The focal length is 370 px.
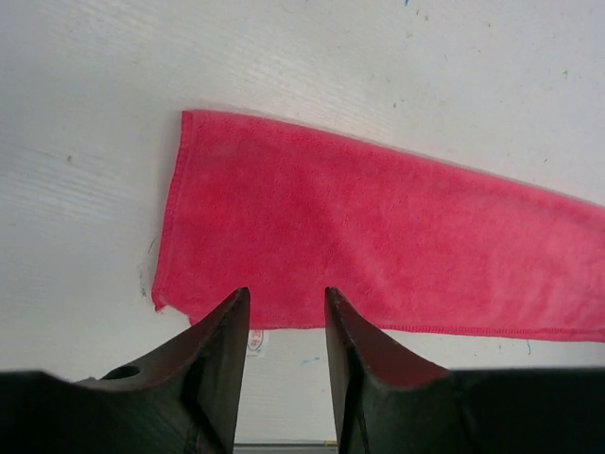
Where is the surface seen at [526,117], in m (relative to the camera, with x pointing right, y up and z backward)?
(0.175, 0.091, -0.294)

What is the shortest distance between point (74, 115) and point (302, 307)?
0.614 feet

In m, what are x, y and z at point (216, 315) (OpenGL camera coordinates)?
(-0.028, -0.026, -0.111)

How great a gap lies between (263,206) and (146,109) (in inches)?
3.44

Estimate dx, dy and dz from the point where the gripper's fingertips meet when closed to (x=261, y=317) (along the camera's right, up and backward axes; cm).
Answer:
(-2.6, -3.8, -11.7)

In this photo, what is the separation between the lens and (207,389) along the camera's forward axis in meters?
0.081

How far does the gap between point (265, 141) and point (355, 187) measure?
0.074m

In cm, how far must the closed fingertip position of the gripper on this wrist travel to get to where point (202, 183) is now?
10.2

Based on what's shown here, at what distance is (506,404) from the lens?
0.104ft

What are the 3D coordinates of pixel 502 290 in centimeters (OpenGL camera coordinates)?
(18.1, -5.7, -34.3)

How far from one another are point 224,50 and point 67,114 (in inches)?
3.56

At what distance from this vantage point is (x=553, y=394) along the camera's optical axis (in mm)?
32

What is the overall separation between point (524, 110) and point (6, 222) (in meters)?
0.361

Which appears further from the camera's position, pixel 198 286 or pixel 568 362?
pixel 568 362

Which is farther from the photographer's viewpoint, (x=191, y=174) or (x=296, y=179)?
(x=296, y=179)

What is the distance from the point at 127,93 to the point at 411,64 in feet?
0.586

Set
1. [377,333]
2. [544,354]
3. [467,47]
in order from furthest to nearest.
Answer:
[544,354] > [467,47] > [377,333]

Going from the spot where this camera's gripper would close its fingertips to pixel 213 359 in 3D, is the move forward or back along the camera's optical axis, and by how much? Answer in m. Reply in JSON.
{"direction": "back", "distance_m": 0.063}

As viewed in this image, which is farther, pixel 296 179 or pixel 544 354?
pixel 544 354

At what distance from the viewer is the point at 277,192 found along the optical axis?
0.781 ft

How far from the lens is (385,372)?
6.9cm

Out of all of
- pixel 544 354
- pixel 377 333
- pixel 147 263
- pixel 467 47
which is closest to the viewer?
pixel 377 333

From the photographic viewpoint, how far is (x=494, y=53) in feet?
0.870

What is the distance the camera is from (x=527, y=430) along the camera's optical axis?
30 millimetres

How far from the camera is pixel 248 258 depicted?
0.810 ft

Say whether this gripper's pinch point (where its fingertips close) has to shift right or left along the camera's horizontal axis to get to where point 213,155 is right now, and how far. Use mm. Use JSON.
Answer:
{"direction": "left", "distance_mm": 46}

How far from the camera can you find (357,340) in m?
0.090
